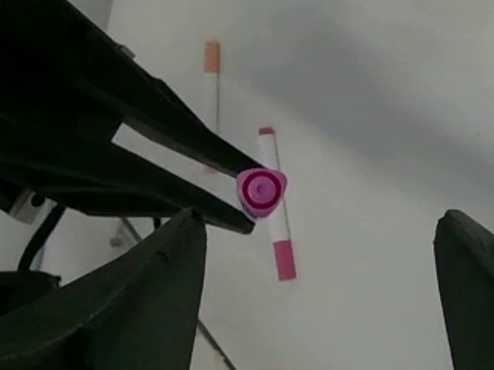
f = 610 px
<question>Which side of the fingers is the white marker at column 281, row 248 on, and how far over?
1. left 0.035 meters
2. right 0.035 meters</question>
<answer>1.</answer>
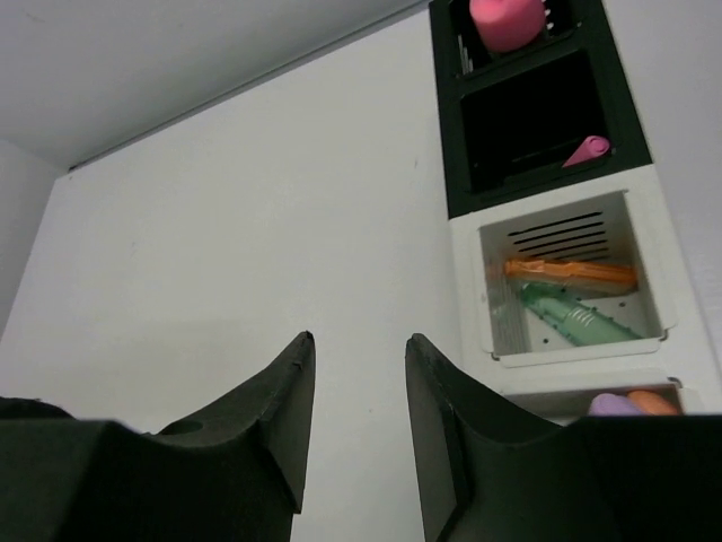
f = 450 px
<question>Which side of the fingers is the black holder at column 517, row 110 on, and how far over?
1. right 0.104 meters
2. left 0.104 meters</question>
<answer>1.</answer>
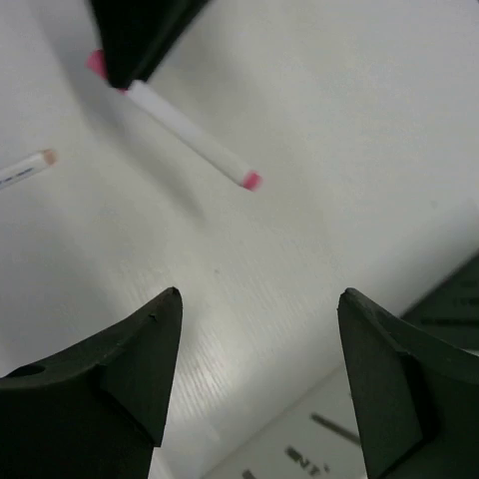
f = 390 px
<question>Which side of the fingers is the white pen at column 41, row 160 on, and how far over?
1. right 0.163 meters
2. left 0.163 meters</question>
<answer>2.</answer>
